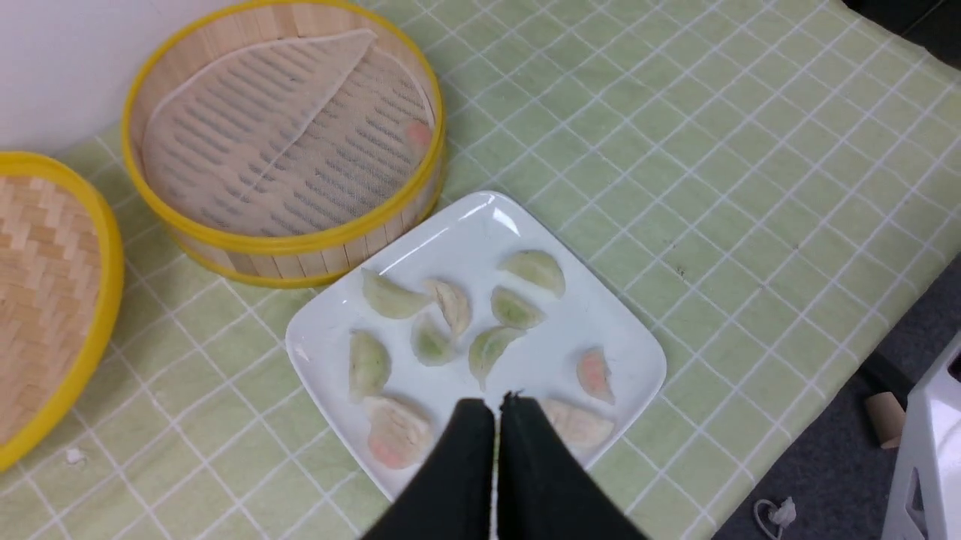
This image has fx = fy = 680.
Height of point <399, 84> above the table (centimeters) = 4
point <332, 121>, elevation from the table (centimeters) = 3
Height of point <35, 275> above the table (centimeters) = 4
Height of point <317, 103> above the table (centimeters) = 3
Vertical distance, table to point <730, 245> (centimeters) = 0
